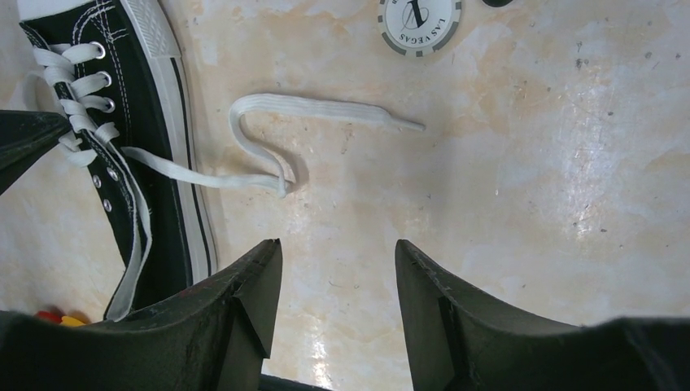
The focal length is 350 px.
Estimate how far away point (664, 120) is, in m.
0.15
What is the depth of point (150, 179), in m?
0.23
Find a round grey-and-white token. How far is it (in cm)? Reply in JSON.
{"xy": [417, 22], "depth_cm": 17.1}
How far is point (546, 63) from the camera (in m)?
0.16
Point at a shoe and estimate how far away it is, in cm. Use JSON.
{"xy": [106, 50], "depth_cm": 20.4}
